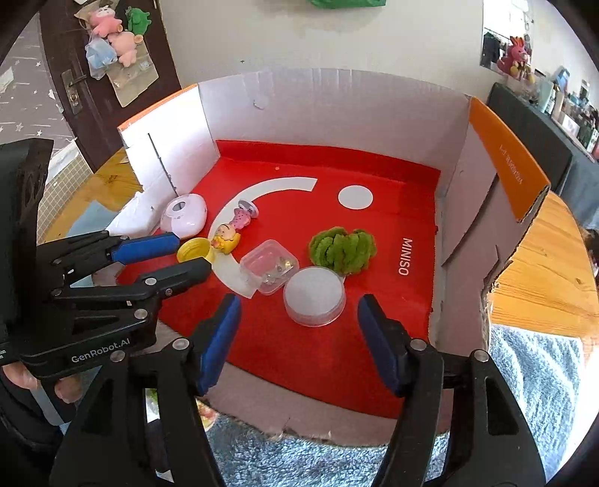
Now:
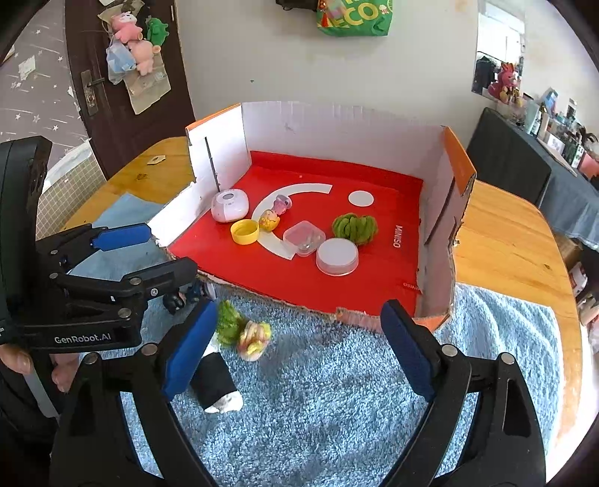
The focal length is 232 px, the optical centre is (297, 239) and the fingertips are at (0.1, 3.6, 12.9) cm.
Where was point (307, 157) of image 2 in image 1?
[286, 143]
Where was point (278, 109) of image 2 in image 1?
[241, 83]
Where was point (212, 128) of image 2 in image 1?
[158, 120]
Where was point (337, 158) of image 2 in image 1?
[324, 142]
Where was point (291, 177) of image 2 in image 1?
[265, 170]
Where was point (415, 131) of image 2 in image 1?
[427, 100]
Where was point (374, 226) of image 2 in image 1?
[370, 248]
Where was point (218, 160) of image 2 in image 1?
[170, 159]
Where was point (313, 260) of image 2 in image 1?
[281, 299]
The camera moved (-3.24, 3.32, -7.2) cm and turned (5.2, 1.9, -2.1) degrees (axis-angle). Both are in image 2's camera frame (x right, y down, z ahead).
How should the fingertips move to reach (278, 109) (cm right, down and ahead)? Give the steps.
In image 1: (241, 83)
Lens distortion: too large to triangulate
Estimated depth ≈ 27.6 cm
Right of the camera ≈ -2.6 cm
Down from the camera ≈ -17.5 cm
Offset = (right, down, depth) − fingertips = (-2.6, -17.5, 27.6) − (0.1, 3.6, 12.9) = (-2.7, -21.1, 14.7) cm
Would the fingertips close on that exact spot? no
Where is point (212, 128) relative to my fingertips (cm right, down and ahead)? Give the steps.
In image 1: (158, 120)
Lens distortion: too large to triangulate
Estimated depth ≈ 24.9 cm
Right of the camera ≈ -10.6 cm
Down from the camera ≈ -13.7 cm
Offset = (right, down, depth) − fingertips = (-10.6, -13.7, 24.9) − (0.1, 3.6, 12.9) = (-10.7, -17.3, 12.0) cm
Would the fingertips close on that exact spot? no
